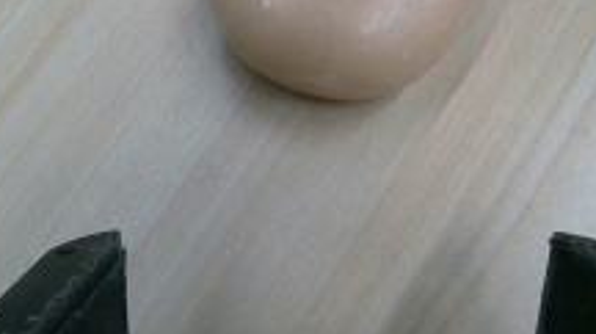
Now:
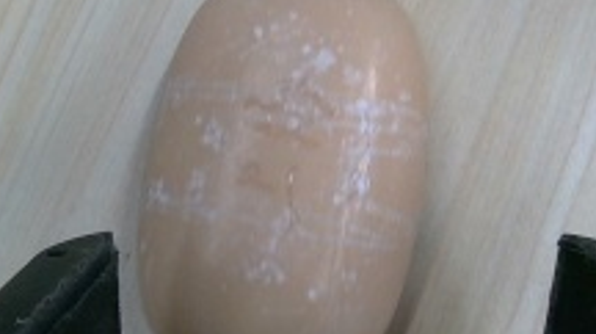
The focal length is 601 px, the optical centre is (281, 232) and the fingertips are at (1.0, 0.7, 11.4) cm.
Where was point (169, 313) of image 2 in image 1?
out of view
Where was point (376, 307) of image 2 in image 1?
[442, 3]
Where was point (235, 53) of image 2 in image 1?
out of view
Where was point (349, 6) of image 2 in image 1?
out of view
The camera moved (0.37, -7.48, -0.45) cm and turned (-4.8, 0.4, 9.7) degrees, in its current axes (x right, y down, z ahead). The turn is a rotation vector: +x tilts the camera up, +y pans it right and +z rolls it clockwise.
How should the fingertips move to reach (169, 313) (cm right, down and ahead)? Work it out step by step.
Same point in image 1: out of view, so can't triangulate
Depth by eye ≈ 11.9 cm
Right of the camera = (x - centre x) × depth / focal length = (169 - 281) × 11.9 / 601 = -2.2 cm
Down from the camera = (y - centre y) × depth / focal length = (313 - 232) × 11.9 / 601 = 1.6 cm
From the fingertips = (right, down, depth) - fingertips = (-2.2, 1.6, 11.9) - (1.0, 0.7, 11.4) = (-3.2, 0.9, 0.5) cm
Between the fingers? maybe
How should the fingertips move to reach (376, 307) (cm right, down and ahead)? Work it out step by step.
Same point in image 1: (442, 3)
Lens distortion: small
With the camera's turn undone = (442, 3) rotated by (4.8, -0.4, -9.7) degrees = (397, -81)
Parallax in y = -81 - 307 = -388 px
Pixels from centre = -81 - 232 = -313 px
Depth = (focal length × move down - pixels from centre × move ahead) / parallax = (601 × (-7.48) - (-313) × (-0.45)) / (-388) = (-4495.48 - 140.85) / (-388) = -4636.33 / (-388) = 11.9 cm
Right of the camera = (x - centre x) × depth / focal length = (376 - 281) × 11.9 / 601 = 1.9 cm
Down from the camera = (y - centre y) × depth / focal length = (307 - 232) × 11.9 / 601 = 1.5 cm
From the fingertips = (right, down, depth) - fingertips = (1.9, 1.5, 11.9) - (1.0, 0.7, 11.4) = (0.9, 0.8, 0.5) cm
Between the fingers? yes
